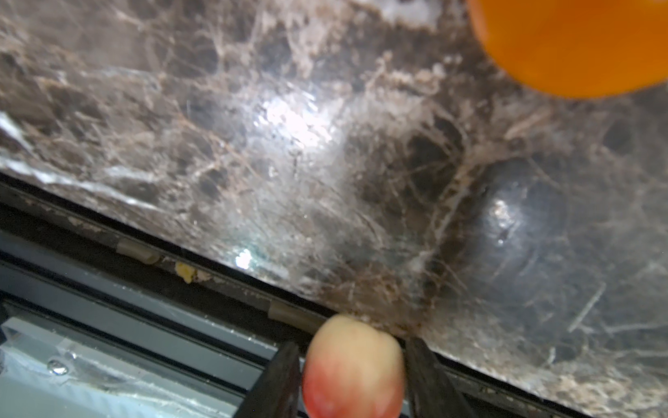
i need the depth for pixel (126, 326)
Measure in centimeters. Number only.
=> 13.0
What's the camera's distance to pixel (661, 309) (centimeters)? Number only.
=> 6.8
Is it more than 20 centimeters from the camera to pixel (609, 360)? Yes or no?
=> No.
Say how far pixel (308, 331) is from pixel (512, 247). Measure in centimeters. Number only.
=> 9.0
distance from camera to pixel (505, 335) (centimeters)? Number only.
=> 8.5
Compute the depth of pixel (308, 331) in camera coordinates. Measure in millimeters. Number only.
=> 125
